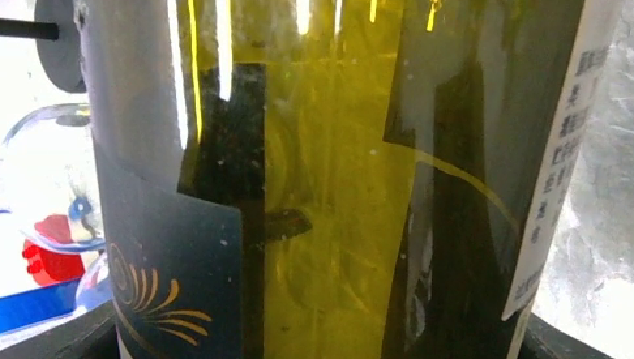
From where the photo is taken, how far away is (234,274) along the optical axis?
0.067 metres

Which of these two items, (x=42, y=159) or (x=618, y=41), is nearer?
(x=618, y=41)

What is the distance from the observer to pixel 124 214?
7.2cm

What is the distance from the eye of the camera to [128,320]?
7.9 centimetres

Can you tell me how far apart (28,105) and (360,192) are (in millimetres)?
702

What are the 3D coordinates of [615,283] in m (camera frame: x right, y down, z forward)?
(0.150, 0.052, 0.271)

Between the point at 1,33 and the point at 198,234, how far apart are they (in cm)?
55.9

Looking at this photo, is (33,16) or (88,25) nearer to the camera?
(88,25)

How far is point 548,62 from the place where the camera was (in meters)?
0.063

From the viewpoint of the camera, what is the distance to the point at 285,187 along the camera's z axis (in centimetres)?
6.3

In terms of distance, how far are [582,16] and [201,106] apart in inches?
1.71

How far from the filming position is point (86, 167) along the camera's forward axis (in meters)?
0.336

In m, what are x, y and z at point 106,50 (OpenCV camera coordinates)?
(-0.024, -0.015, 0.068)

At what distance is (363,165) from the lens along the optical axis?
6.3 centimetres

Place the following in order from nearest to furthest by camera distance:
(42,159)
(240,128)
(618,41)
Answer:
1. (240,128)
2. (618,41)
3. (42,159)

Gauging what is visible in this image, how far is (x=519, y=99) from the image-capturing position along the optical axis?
0.063 meters

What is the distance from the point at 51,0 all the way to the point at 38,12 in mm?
31

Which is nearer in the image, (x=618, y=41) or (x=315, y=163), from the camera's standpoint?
(x=315, y=163)

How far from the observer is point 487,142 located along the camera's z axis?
0.064 metres

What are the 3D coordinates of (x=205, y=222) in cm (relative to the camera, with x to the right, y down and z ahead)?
(-1.3, 0.5, 6.6)

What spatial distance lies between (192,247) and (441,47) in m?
0.036

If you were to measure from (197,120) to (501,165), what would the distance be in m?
0.035

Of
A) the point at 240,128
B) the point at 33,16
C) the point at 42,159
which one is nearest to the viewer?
the point at 240,128
